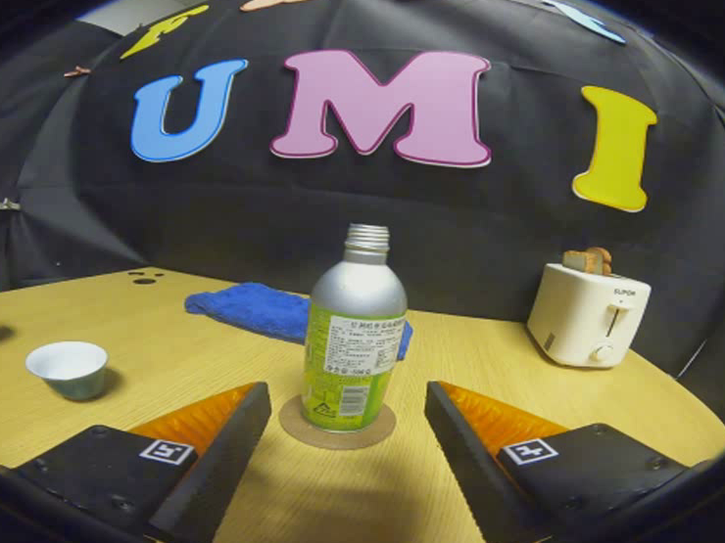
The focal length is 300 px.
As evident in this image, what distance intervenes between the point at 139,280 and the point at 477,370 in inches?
26.16

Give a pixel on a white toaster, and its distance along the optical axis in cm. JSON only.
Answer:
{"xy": [588, 314], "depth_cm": 31.0}

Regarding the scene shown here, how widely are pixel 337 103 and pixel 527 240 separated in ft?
1.37

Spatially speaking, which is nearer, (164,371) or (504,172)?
(164,371)

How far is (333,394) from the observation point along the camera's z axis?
0.614 ft

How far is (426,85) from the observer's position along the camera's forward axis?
38.0cm

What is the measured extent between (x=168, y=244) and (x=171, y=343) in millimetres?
385

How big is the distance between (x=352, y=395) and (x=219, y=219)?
0.48 meters

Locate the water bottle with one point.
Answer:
(355, 338)

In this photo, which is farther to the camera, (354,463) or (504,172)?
(504,172)

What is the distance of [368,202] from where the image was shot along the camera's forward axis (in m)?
0.48

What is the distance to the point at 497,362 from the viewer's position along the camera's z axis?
356mm

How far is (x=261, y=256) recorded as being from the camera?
1.796 ft

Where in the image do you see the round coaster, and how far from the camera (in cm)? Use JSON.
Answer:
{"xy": [339, 439], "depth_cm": 19.1}

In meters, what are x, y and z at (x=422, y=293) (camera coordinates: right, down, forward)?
(0.110, 0.043, 0.534)

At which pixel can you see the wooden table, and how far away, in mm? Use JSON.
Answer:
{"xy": [190, 356], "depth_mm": 270}

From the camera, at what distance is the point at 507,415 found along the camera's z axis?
0.319 ft

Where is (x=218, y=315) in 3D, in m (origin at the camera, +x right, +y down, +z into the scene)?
(-0.200, 0.068, 0.376)

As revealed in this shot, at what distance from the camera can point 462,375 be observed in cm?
31.8

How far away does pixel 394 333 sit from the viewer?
0.607ft

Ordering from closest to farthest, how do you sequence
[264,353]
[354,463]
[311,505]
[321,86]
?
[311,505], [354,463], [264,353], [321,86]
